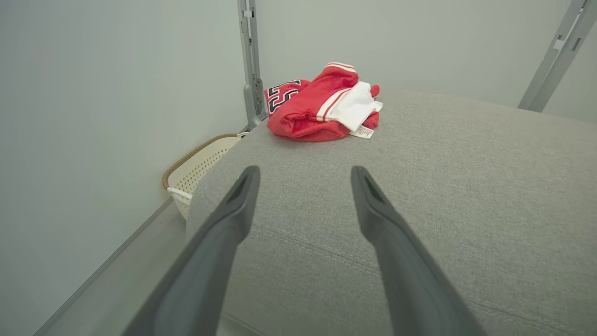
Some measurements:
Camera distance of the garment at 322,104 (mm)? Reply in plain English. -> The distance between the lens and the garment at 322,104 is 357 millimeters.
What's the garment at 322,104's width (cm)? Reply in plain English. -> The real-world width of the garment at 322,104 is close to 20 centimeters.
